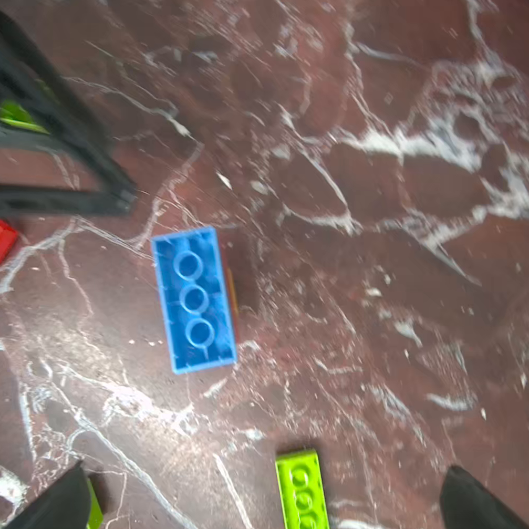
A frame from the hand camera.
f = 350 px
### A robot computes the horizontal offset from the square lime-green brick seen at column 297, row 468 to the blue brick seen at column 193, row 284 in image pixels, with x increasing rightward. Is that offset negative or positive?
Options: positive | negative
negative

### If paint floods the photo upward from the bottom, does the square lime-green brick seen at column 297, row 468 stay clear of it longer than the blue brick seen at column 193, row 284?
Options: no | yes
no

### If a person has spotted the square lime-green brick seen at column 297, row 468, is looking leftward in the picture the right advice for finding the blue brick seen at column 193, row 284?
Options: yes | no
yes

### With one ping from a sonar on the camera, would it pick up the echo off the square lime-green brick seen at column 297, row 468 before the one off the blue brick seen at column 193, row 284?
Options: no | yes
no

